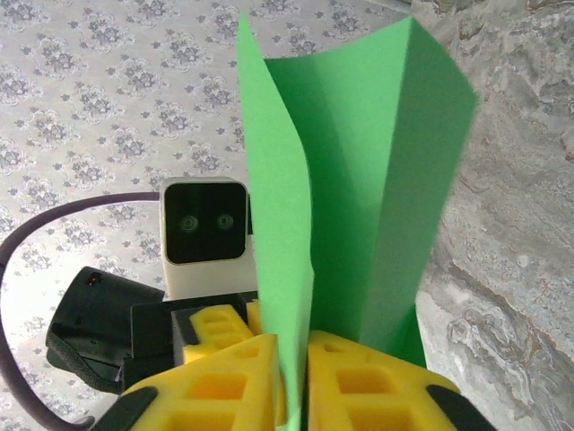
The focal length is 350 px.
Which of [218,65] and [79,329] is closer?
[79,329]

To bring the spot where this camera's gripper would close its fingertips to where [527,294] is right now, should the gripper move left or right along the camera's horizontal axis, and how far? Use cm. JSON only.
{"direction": "right", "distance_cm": 18.1}

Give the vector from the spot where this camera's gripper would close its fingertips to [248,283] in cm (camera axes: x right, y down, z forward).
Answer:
(-2.3, 0.2, 10.4)

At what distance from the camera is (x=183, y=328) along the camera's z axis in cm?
13.2

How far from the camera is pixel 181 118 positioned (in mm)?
599

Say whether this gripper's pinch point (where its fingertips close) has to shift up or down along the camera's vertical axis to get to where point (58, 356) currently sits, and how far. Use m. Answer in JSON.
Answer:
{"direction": "down", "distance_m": 0.057}

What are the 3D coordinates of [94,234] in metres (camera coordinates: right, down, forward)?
(-0.332, 0.032, 0.597)

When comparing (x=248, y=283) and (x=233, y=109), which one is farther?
(x=233, y=109)

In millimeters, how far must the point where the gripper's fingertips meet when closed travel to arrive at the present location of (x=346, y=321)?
17

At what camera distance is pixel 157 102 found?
0.589 meters

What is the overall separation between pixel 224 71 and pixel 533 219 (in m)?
0.508

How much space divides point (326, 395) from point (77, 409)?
2.297 feet

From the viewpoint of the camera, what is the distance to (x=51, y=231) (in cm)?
57.7

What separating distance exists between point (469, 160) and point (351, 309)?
1.080 ft

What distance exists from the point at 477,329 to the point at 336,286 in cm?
27.9

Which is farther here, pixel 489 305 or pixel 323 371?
pixel 489 305

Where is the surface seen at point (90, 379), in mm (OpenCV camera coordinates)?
(-130, 108, 228)

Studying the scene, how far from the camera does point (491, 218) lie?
31.3 centimetres

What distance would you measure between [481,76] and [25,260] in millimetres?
700

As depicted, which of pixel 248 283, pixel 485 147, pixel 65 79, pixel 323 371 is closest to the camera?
pixel 323 371

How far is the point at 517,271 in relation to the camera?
276mm

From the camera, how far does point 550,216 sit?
256 mm

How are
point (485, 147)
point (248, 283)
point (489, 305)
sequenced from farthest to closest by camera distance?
point (485, 147) > point (489, 305) > point (248, 283)

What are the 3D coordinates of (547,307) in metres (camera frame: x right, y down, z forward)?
(0.183, 0.065, 0.245)

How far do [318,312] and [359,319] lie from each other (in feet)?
0.038

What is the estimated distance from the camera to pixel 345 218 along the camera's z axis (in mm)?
84

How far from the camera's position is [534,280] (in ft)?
0.851
